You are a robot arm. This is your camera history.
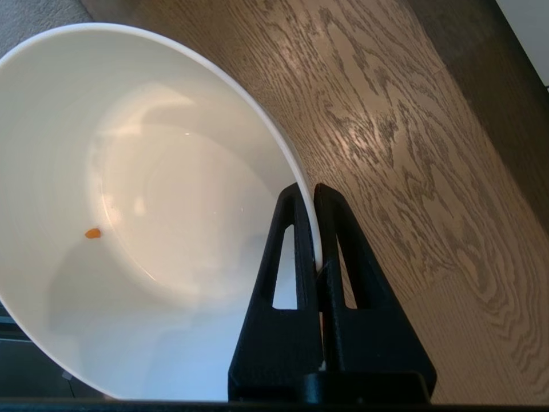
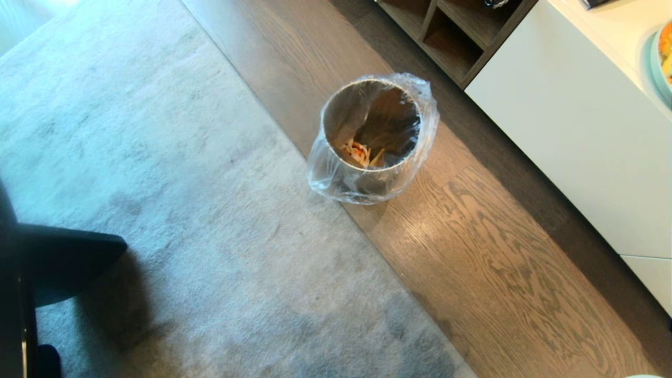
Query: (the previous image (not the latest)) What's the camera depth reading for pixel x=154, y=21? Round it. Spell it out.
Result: twenty-three inches
